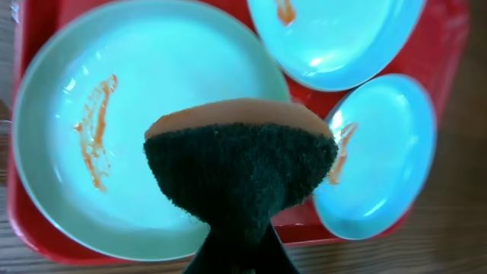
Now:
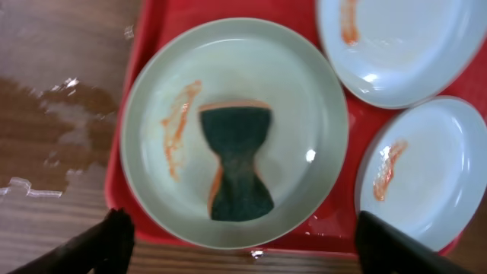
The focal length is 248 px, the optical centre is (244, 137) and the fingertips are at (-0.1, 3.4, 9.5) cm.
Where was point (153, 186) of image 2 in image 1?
[73, 203]
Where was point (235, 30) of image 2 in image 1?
[149, 12]
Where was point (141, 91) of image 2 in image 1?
[36, 91]
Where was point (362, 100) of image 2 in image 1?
[307, 84]
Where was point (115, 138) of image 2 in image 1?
[10, 154]
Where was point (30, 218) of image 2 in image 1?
out of view
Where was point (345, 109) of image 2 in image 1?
[288, 92]
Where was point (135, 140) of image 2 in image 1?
[38, 152]
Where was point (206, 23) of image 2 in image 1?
[109, 4]
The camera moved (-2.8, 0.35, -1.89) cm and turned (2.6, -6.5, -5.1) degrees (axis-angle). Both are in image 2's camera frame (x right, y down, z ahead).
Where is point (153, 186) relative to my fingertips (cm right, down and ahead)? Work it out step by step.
Match in image 1: (73, 203)
Lens distortion: small
Corrected for the turn = (73, 203) rotated by (-2.6, 6.5, 5.1) degrees = (105, 197)
Parallax in x = 105 - 153 = -48 px
Pixels from centre = 105 - 244 = -139 px
Depth = (focal length * move right - pixels from centre * move ahead) / parallax = (248 * (-2.8) - (-139) * (-1.89)) / (-48) = (-694.4 - 262.71) / (-48) = -957.11 / (-48) = 19.9 cm
Right of the camera = (x - centre x) * depth / focal length = (153 - 244) * 19.9 / 248 = -7.3 cm
Down from the camera = (y - centre y) * depth / focal length = (186 - 137) * 19.9 / 248 = 3.9 cm
From the fingertips = (right, down, depth) - fingertips = (-7.3, 3.9, 19.9) - (-0.1, 3.4, 9.5) = (-7.2, 0.5, 10.4) cm
Between the fingers? no
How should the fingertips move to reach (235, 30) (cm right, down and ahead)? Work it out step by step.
Match in image 1: (149, 12)
Lens distortion: small
Corrected for the turn = (149, 12) rotated by (-2.6, 6.5, 5.1) degrees = (192, 23)
Parallax in x = 192 - 235 = -43 px
Pixels from centre = 192 - 244 = -52 px
Depth = (focal length * move right - pixels from centre * move ahead) / parallax = (248 * (-2.8) - (-52) * (-1.89)) / (-43) = (-694.4 - 98.28) / (-43) = -792.68 / (-43) = 18.4 cm
Right of the camera = (x - centre x) * depth / focal length = (235 - 244) * 18.4 / 248 = -0.7 cm
Down from the camera = (y - centre y) * depth / focal length = (30 - 137) * 18.4 / 248 = -7.9 cm
From the fingertips = (right, down, depth) - fingertips = (-0.7, -7.9, 18.4) - (-0.1, 3.4, 9.5) = (-0.6, -11.3, 8.9) cm
Between the fingers? no
